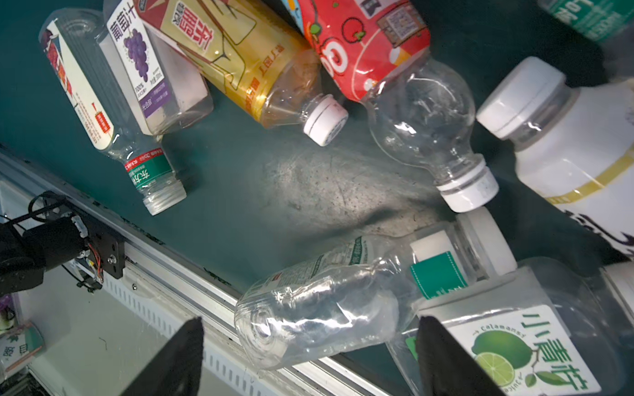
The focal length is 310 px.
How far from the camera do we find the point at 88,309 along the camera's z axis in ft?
1.805

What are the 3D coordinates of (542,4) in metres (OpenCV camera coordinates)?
(0.111, -0.090, 0.150)

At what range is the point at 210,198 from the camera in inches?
13.11

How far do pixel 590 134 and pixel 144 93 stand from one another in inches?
12.49

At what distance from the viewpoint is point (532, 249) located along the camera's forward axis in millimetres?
219

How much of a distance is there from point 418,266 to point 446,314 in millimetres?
39

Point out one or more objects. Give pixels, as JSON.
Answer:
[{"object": "lime-labelled clear bottle", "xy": [528, 352]}]

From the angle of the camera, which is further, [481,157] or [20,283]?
[20,283]

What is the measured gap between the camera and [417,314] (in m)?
0.223

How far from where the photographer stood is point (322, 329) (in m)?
0.223

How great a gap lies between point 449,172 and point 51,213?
0.611 meters

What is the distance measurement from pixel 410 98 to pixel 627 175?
3.89 inches

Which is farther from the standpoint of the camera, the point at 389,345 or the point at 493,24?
the point at 389,345

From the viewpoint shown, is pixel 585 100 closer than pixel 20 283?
Yes

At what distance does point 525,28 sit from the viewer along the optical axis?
181 mm

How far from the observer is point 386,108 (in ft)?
0.587

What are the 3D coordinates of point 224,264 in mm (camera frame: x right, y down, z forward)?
(-108, 70, 356)

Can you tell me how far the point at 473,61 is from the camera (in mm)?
197
